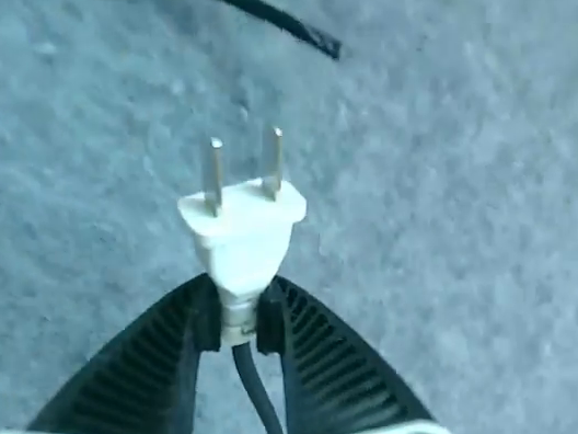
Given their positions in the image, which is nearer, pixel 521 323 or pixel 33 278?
pixel 33 278

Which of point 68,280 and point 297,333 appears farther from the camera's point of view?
point 68,280

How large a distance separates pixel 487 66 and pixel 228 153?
9.5cm

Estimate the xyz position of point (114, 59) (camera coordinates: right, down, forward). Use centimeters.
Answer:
(-5.5, -5.0, 15.3)

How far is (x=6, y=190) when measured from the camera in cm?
15.1

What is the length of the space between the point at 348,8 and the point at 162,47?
63 mm

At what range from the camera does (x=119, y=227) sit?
157 mm

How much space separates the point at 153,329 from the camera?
10.4 centimetres

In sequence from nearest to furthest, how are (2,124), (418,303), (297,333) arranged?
(297,333) → (2,124) → (418,303)

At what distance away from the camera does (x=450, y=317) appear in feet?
0.576

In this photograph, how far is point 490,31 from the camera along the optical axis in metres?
0.172

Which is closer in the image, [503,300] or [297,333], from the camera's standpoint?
[297,333]

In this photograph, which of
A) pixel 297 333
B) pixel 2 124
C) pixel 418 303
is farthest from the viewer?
pixel 418 303

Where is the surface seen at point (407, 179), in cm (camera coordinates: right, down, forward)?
(4.1, -1.3, 17.0)

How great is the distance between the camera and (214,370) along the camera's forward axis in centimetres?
16.4

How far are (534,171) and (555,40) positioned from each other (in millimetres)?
47

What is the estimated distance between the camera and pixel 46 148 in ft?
0.498

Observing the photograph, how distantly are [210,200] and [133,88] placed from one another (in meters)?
0.070

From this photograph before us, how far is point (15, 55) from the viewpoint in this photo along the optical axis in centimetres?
14.9

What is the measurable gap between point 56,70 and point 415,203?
0.124 metres

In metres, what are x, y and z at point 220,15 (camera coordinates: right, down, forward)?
(-0.022, -0.065, 0.157)

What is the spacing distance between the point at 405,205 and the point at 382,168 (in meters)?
0.015

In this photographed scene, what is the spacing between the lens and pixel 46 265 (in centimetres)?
15.4
